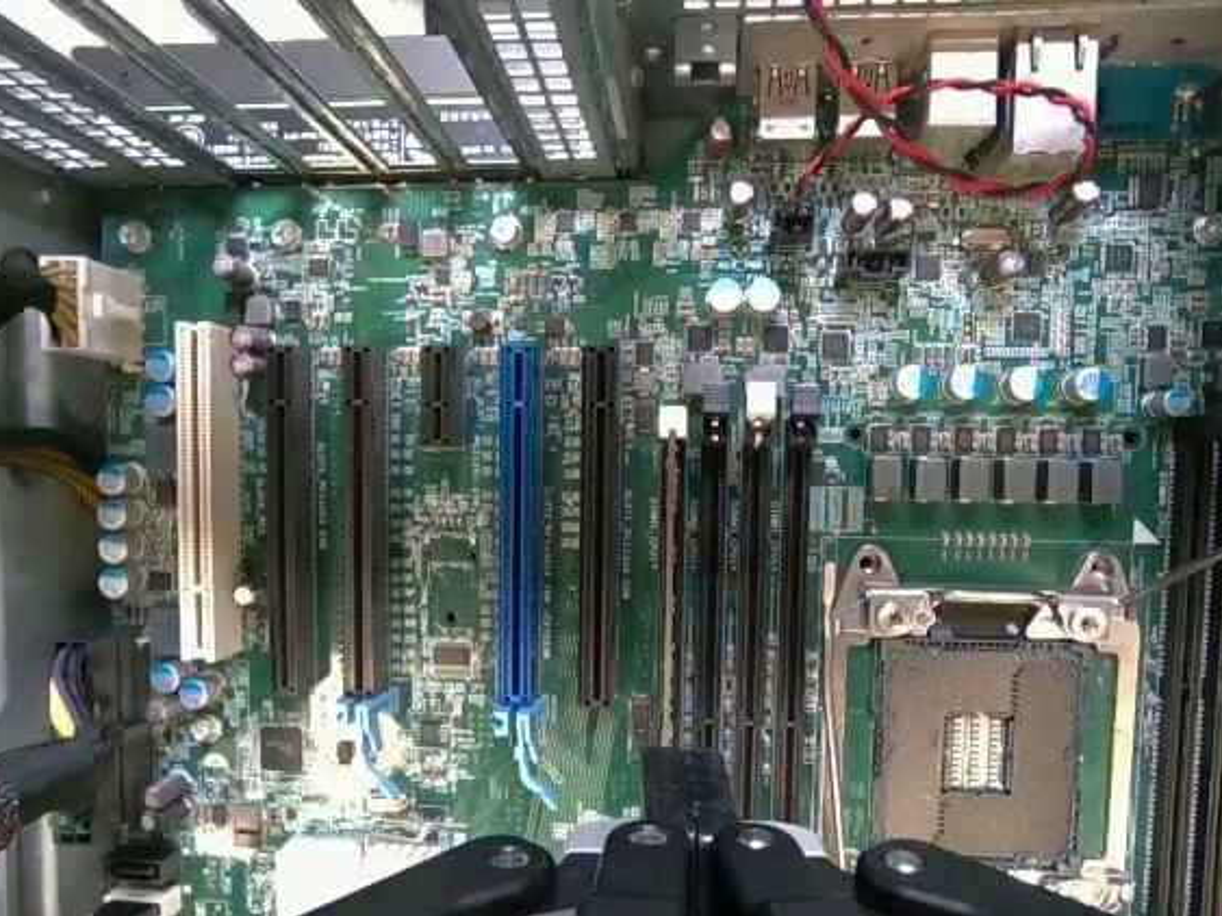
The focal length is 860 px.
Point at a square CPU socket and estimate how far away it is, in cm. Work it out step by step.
Location: (977, 728)
Edge pixels: (876, 746), (1078, 754)
Size in pixels = √((1078 - 876)² + (754 - 746)²) = 202 px
True size ≈ 5.0 cm
Distance = focal length · true size / size in pixels = 860 · 5.0 / 202 = 21.3 cm
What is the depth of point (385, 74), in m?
0.16
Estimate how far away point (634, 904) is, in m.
0.09
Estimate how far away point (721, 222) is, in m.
0.21
